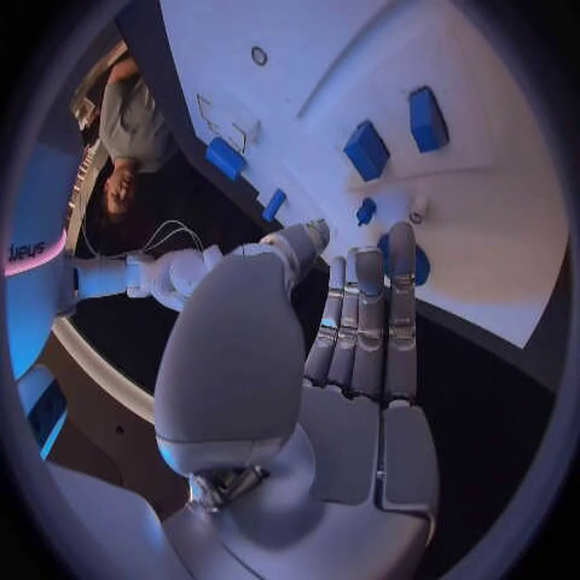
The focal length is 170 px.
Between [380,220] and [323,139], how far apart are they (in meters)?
0.076

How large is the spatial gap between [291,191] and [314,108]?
12.8 centimetres

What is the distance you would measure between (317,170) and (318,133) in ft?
0.132

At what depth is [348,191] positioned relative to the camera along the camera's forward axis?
0.135 m

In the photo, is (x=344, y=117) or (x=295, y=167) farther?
(x=295, y=167)

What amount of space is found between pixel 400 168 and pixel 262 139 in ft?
0.481

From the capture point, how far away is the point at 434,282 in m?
0.133

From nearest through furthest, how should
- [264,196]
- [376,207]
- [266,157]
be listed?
[376,207]
[266,157]
[264,196]

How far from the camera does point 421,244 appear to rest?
112 millimetres

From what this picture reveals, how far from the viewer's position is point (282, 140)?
13.6cm

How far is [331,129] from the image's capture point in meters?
0.090

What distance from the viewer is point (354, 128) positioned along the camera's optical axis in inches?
3.03

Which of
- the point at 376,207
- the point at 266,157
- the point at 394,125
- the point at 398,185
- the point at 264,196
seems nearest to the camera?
the point at 394,125

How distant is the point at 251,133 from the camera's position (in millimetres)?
136

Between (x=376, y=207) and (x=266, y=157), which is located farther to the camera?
(x=266, y=157)

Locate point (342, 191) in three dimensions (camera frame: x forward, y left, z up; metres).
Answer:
(0.141, -0.048, 0.075)

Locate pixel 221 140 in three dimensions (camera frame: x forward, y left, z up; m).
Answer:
(0.200, 0.106, 0.183)

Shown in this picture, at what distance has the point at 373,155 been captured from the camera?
7.0 cm

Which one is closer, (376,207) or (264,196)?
(376,207)

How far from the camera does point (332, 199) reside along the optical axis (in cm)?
16.4

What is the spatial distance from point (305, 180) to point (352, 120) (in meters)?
0.100

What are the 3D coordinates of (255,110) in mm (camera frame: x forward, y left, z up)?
(118, 34, 135)
